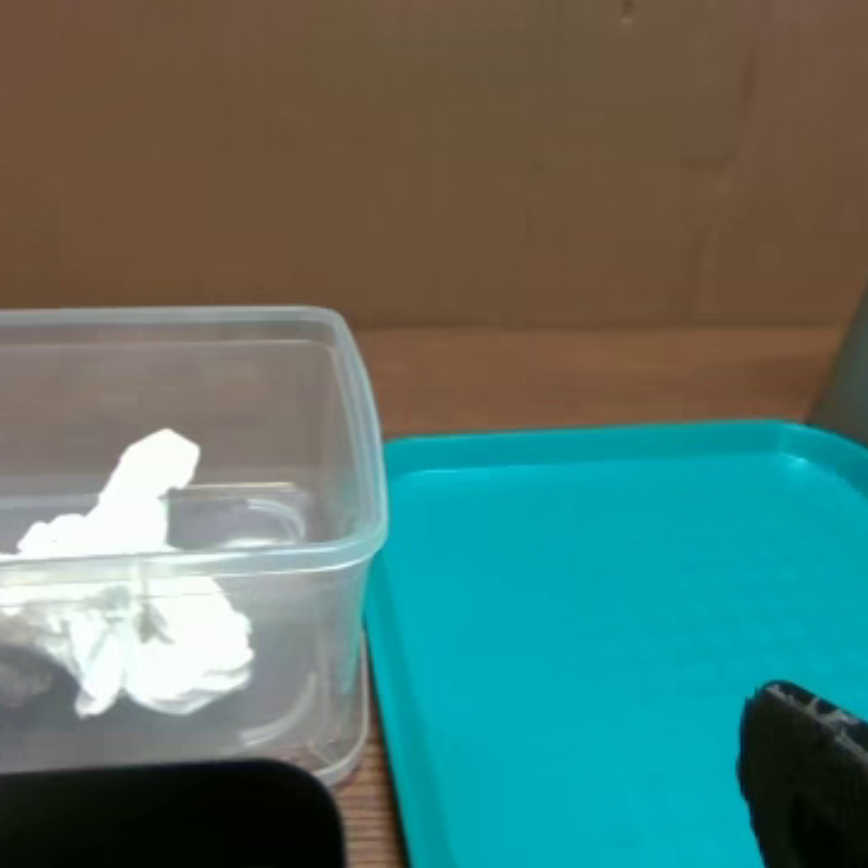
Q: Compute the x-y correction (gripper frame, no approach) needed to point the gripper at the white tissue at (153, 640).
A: Left 6.8 cm, down 9.4 cm.
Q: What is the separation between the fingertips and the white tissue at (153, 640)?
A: 16.8 cm.
